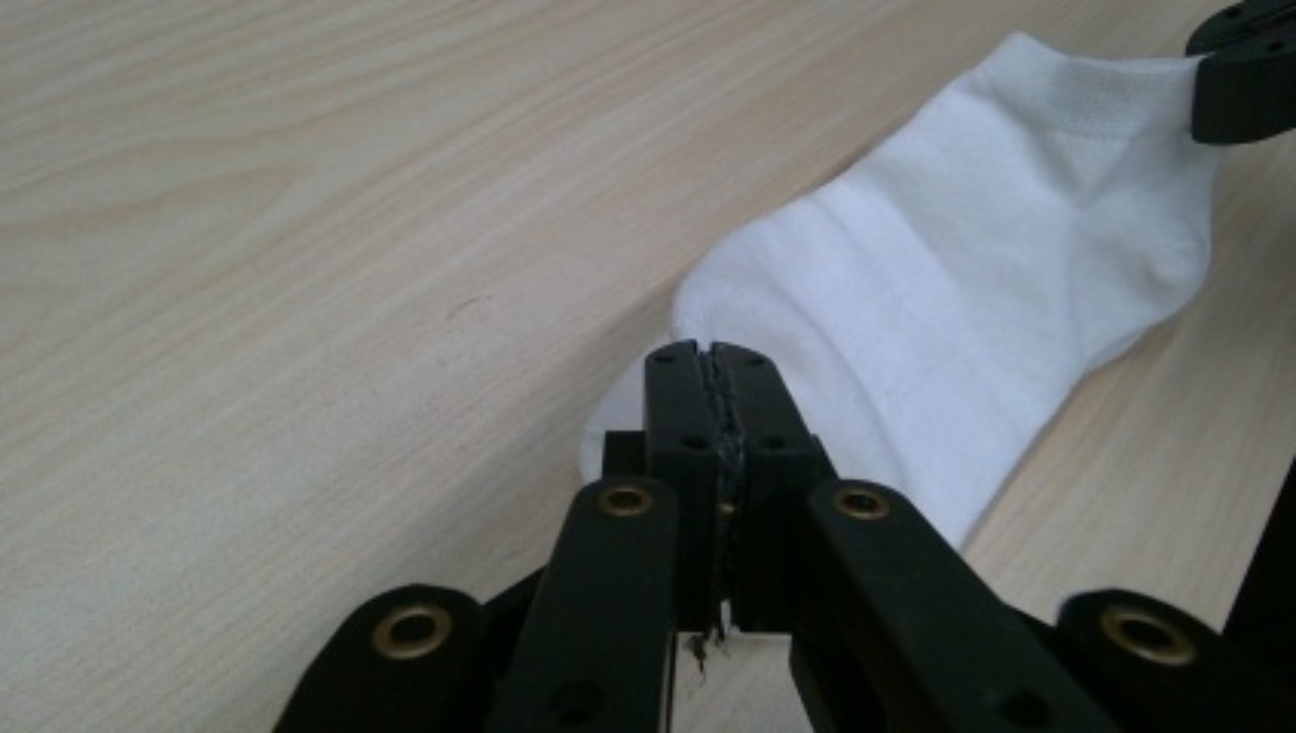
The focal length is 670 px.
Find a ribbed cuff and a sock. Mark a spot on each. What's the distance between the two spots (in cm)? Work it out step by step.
Ribbed cuff: pixel (1095, 99), depth: about 16.4 cm
Sock: pixel (952, 282), depth: about 17.0 cm
Offset across the image: about 5.7 cm
Depth offset = 17.0 - 16.4 = 0.6 cm
Distance = sqrt(offset across the image^2 + depth offset^2) = sqrt(5.7^2 + 0.6^2) = 5.7 cm
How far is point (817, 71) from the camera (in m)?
0.23
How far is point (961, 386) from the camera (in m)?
0.17
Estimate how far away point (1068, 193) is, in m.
0.17
